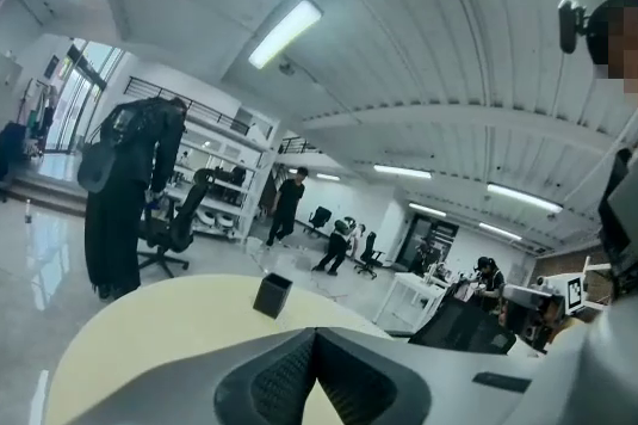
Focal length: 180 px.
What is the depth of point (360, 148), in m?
3.856
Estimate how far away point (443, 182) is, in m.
3.422
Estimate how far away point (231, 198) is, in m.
5.600
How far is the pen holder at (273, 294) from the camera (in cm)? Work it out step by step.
True size ≈ 9.6 cm
Edge pixels: (259, 288), (286, 301)
Size in the image = √((286 - 259)² + (301 - 288)²) = 30 px
Depth = focal length × true size / size in the image = 180 × 9.6 / 30 = 57.6 cm
